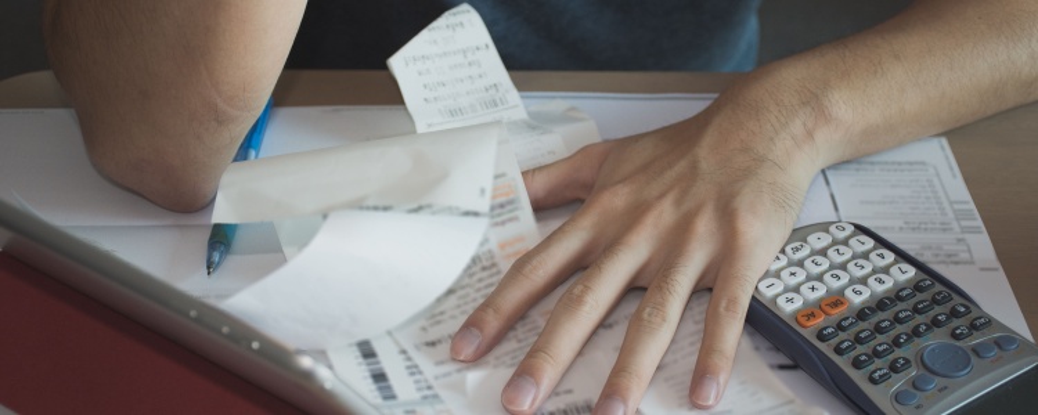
[INFO] the long curled receipt located at (363, 231)–the blue pen located at (230, 228) distance: 18.6 centimetres
[INFO] the blue pen distance from lens: 93.7 centimetres
[INFO] the long curled receipt located at (363, 231) distance from viewpoint: 77.7 centimetres
[INFO] straight-line distance the point at (424, 240) to the point at (183, 57): 23.9 centimetres
[INFO] measured distance the point at (918, 89) to the point at (563, 318): 31.1 centimetres
